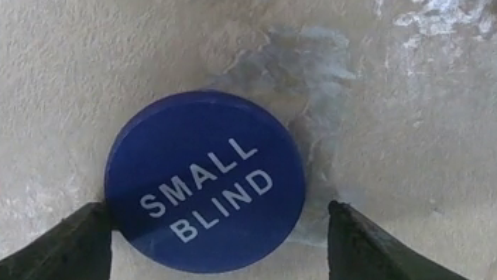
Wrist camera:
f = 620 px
> Grasp planning: width of the blue SMALL BLIND button (meters)? Reply in plain English.
The span of the blue SMALL BLIND button from edge to edge is 0.045 m.
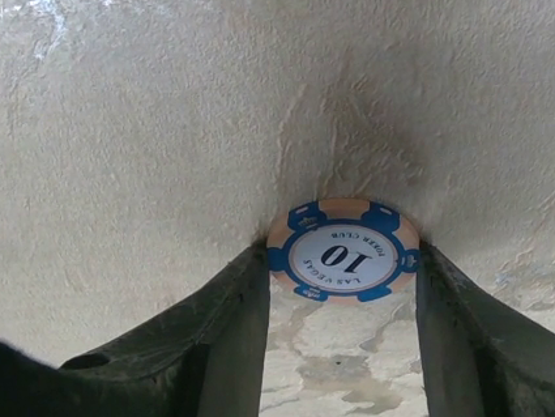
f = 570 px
> Grasp planning: width of the chip (meters)? Reply in plain English.
The span of the chip from edge to edge is 0.037 m.
